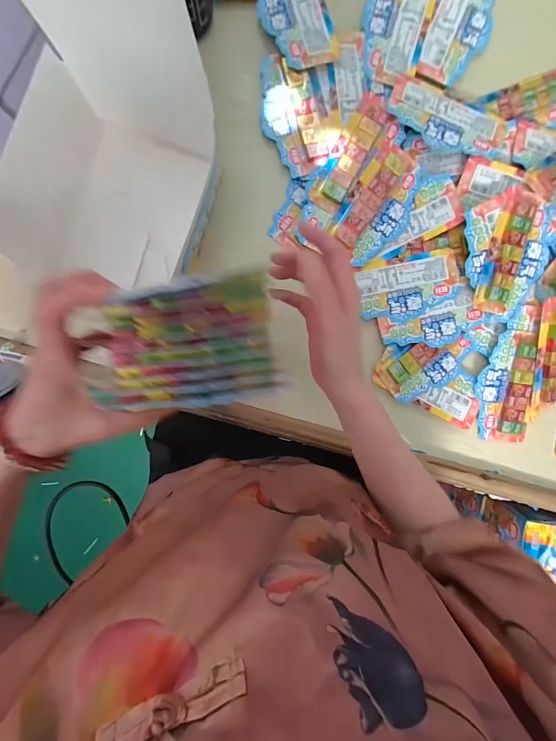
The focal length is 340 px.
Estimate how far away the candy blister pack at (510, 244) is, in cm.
41.3
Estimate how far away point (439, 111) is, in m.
0.402
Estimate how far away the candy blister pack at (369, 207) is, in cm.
40.8
